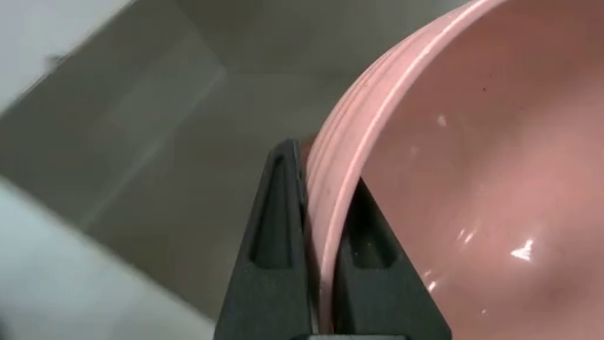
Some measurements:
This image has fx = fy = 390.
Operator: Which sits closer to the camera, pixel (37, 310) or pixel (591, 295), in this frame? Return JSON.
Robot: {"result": "pixel (37, 310)"}
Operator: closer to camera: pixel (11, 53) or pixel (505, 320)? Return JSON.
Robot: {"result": "pixel (11, 53)"}
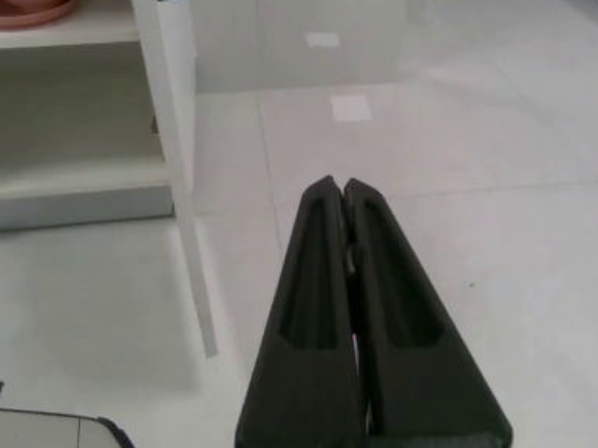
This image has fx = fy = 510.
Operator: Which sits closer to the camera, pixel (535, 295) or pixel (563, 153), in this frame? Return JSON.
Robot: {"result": "pixel (535, 295)"}
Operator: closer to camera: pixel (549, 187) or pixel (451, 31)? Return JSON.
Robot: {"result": "pixel (549, 187)"}
